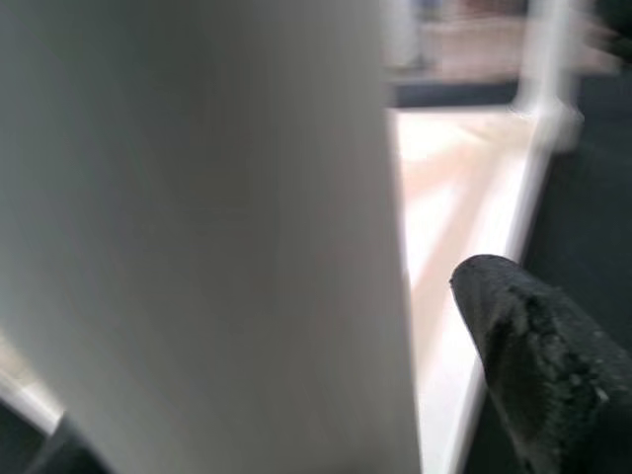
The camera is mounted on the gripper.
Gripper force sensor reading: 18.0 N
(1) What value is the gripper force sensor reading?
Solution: 18.0 N
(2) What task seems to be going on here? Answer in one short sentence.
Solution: The gripper seems to be holding or reaching for something right in front of the camera, but the exact task isn't clear.
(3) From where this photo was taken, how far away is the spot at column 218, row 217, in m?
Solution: 0.042 m.
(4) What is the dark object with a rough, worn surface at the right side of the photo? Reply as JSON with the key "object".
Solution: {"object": "gripper finger"}
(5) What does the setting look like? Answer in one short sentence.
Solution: The background is too blurry to identify, but it has a bright, pale area with dark areas around it.
